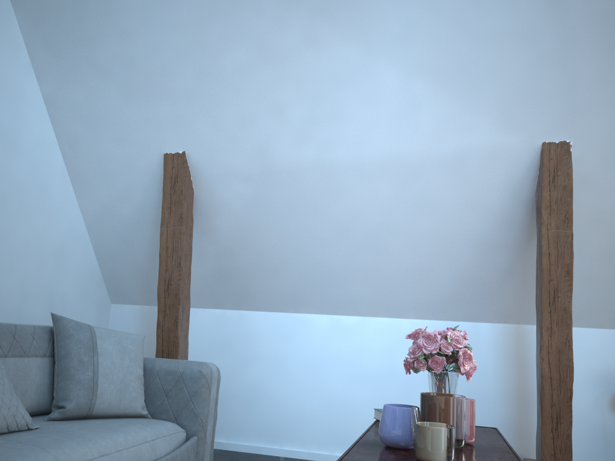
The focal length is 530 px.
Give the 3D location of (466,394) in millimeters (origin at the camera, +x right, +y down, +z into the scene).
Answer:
(1009, 1040, 3372)

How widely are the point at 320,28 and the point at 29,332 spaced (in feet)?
6.81

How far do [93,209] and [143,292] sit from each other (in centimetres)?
72

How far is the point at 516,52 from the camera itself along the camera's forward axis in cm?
265

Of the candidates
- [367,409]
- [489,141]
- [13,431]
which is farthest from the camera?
[367,409]

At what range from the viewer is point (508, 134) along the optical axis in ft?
9.35

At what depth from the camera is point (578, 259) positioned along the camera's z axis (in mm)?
3096

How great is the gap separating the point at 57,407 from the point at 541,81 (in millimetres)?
2779

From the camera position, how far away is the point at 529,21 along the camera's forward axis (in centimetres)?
258

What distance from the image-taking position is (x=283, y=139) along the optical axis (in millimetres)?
3148

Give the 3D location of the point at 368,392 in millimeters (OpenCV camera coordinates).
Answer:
(402, 1069, 3516)

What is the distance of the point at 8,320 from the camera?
313 cm

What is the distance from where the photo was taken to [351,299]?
359cm

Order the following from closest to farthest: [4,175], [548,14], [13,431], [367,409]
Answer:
[13,431] < [548,14] < [4,175] < [367,409]

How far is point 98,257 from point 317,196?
1.76 m

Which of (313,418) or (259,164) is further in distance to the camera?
(313,418)

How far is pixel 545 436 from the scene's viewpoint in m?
2.74

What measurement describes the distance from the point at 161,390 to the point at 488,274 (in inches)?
79.3

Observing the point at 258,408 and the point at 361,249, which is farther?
the point at 258,408

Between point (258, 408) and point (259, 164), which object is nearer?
point (259, 164)

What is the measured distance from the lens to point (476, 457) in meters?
1.35

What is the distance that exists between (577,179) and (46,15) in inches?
124

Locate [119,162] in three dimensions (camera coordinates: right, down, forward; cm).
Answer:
(-123, -45, 348)
